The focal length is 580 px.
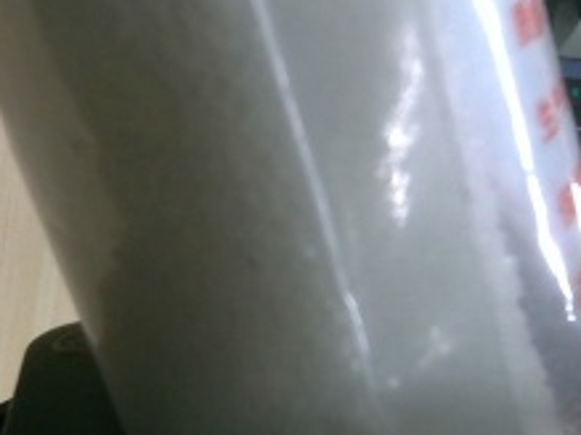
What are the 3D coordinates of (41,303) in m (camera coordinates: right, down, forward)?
(-0.112, 0.039, 0.266)

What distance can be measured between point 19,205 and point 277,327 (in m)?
0.218

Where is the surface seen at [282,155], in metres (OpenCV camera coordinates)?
(-0.001, -0.006, 0.051)

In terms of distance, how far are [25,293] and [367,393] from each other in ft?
0.767

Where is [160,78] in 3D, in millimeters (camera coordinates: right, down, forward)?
(-11, -12, 49)

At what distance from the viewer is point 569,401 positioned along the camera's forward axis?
2.45 inches

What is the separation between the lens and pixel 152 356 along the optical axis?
0.059 meters

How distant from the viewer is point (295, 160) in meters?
0.051

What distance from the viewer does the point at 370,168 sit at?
0.174 feet

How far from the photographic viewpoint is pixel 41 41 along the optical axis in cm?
5.1

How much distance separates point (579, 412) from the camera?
0.063 metres

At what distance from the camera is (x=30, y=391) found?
71 millimetres

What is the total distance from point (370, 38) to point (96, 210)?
0.030 meters

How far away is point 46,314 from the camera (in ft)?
0.888

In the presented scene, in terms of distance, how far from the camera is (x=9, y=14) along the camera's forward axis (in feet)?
0.169
